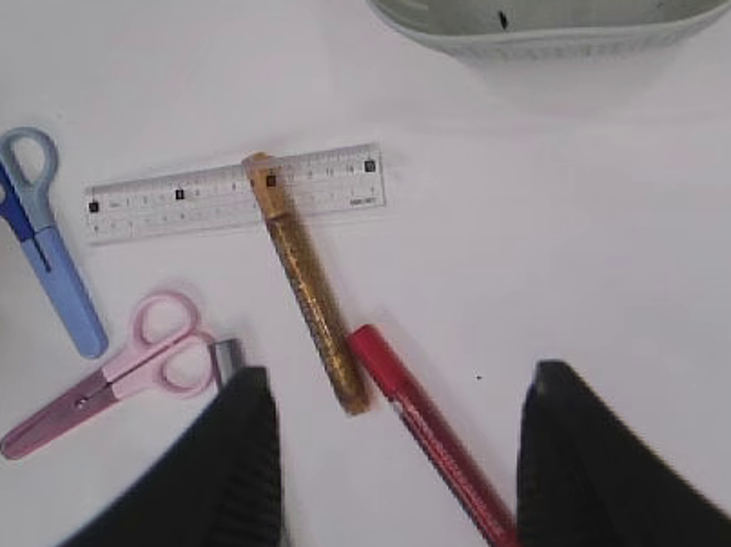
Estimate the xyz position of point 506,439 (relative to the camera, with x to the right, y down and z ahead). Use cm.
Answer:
(6.3, 7.4, 40.2)

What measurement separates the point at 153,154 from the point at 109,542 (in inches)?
15.15

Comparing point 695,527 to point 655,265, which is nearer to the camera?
point 695,527

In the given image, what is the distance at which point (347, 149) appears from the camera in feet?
1.363

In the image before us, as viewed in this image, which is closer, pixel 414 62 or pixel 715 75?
pixel 715 75

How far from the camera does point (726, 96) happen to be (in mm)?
370

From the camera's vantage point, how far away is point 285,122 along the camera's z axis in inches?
16.73

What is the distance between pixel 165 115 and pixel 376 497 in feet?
0.691

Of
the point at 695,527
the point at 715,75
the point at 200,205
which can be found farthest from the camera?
the point at 200,205

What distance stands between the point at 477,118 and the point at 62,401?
24.9cm

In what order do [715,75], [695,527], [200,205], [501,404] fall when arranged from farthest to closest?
[200,205], [501,404], [715,75], [695,527]

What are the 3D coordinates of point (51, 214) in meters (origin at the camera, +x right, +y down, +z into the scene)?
(-0.160, -0.031, 0.462)

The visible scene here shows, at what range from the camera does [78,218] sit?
0.458 m

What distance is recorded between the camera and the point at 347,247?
418mm

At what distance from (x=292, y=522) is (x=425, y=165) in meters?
0.178

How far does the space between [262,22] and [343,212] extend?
0.335 ft

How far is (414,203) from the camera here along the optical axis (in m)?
0.408

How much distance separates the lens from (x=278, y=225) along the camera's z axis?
0.412m

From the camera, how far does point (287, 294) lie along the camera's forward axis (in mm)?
427

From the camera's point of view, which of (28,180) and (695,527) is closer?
(695,527)

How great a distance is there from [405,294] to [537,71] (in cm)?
11.8

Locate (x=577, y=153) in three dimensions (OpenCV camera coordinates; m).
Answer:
(0.094, -0.053, 0.387)

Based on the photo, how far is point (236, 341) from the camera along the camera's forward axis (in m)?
0.431
